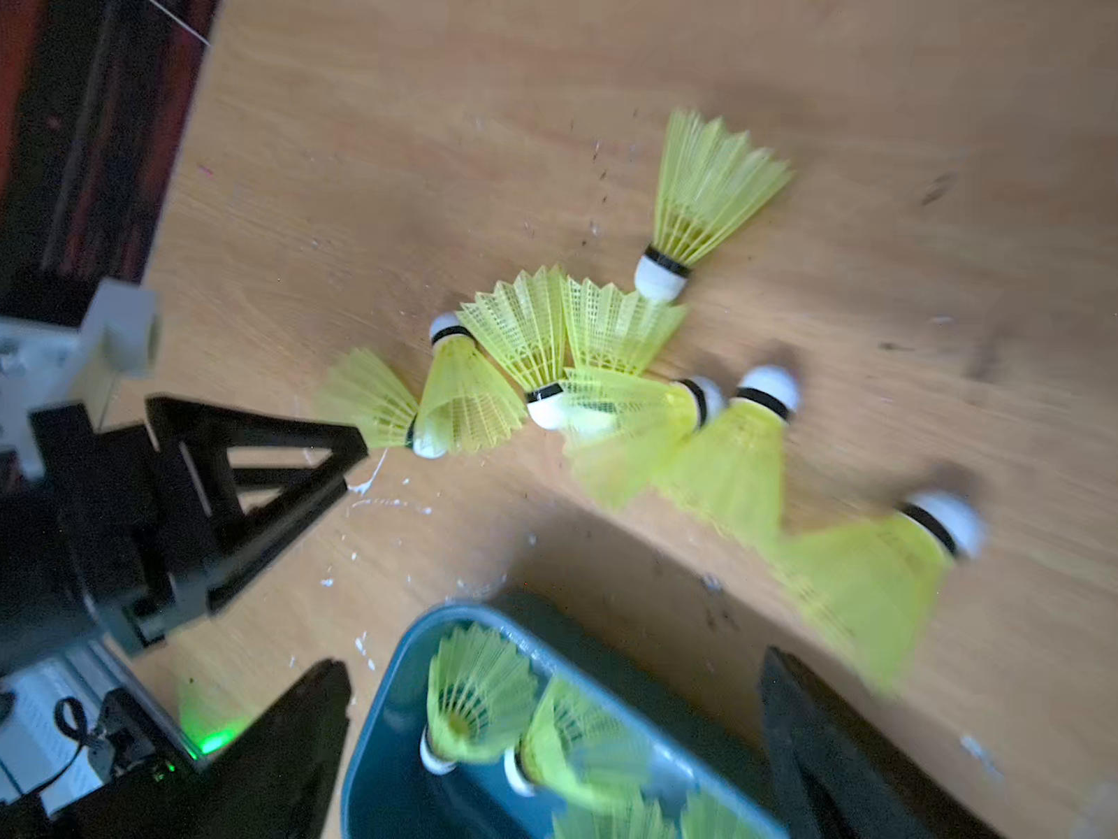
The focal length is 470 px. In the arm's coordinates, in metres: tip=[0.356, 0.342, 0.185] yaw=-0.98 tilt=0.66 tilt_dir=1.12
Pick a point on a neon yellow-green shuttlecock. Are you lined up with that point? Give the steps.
Neon yellow-green shuttlecock: pixel (472, 412)
Where the gripper would land if lowered vertically: (655, 550)
Error right in the picture: about -0.102 m
Error up in the picture: about 0.071 m
Picture right, in the arm's axes = (cos(yaw), sin(yaw)) = (cos(-0.98), sin(-0.98)) = (0.557, -0.830)
Picture up, in the arm's axes = (-sin(yaw), cos(yaw)) = (0.830, 0.557)
Move = error right * picture right + error up * picture up = -0.102 * (0.557, -0.830) + 0.071 * (0.830, 0.557) = (0.002, 0.124) m
Goal = tip + move = (0.356, 0.342) + (0.002, 0.124) = (0.358, 0.466) m
Distance to move = sqrt(0.002^2 + 0.124^2) = 0.124 m
Lined up (within 0.02 m)? 0.124 >= 0.02, so no
